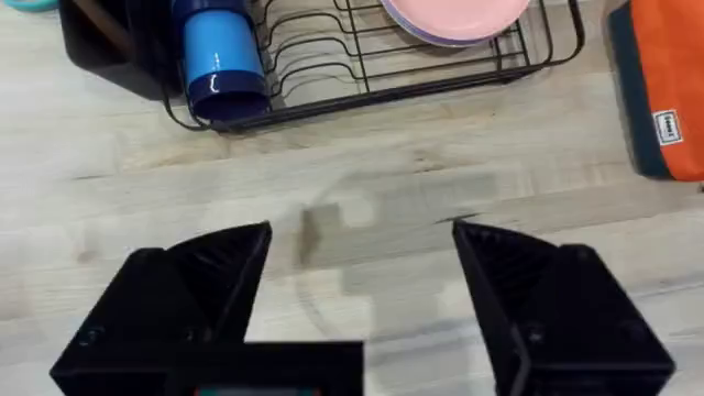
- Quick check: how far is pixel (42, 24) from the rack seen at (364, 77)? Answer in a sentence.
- It's about 358mm.
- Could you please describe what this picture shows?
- The picture looks down on a light wood-grain surface with two black gripper jaws in the foreground, a black wire rack holding a pink plate at the top, a blue cup-like item near the rack's left end, and an orange and dark teal fabric item at the right.
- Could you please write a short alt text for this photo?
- Black gripper jaws over a pale wooden surface, with a wire rack and an orange fabric item at the far edge.
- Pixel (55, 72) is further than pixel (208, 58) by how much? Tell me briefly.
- Roughly 79mm farther from the camera.
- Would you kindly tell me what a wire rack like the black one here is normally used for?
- It is normally used for holding dishes and cups while they drain and dry.
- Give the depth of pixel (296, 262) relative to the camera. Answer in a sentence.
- Pixel (296, 262) sits about 441mm away.
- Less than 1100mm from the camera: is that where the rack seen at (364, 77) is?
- yes
